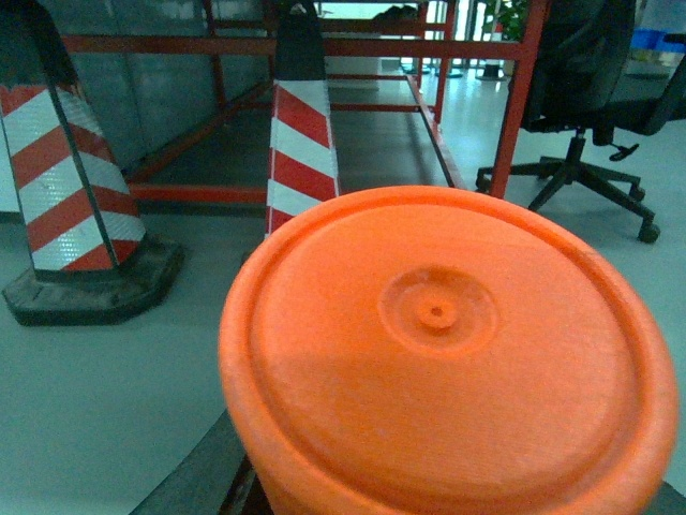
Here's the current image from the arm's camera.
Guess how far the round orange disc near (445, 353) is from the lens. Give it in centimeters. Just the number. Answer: 6.6
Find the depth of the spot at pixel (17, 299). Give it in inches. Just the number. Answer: 38.8
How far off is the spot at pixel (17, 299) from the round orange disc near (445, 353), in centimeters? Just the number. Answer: 120.6
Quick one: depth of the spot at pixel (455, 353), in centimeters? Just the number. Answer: 6.5
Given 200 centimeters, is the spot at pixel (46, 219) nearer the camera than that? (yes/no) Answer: yes
